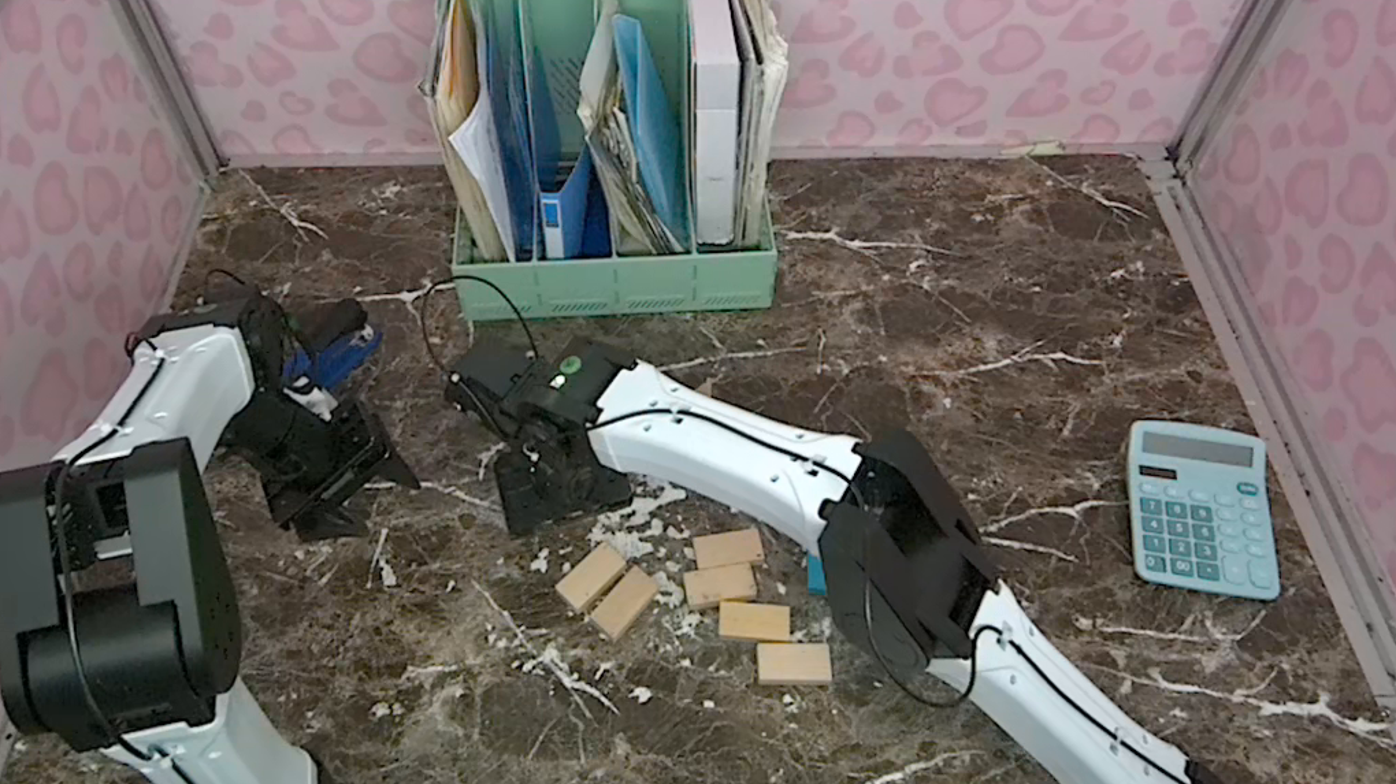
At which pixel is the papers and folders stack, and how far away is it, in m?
(631, 156), 0.970 m
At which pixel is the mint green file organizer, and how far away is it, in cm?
(609, 114), 95.6 cm
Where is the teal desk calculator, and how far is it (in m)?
(1202, 498), 0.926 m
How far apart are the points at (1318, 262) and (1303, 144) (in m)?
0.126
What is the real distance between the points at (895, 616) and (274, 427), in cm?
46.0
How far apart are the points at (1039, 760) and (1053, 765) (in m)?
0.009
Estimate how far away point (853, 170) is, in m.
1.229
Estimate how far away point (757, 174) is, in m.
1.054
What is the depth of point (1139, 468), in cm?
94.5
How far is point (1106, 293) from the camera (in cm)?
111.0
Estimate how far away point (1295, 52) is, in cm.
108.3
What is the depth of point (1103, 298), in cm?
110.2
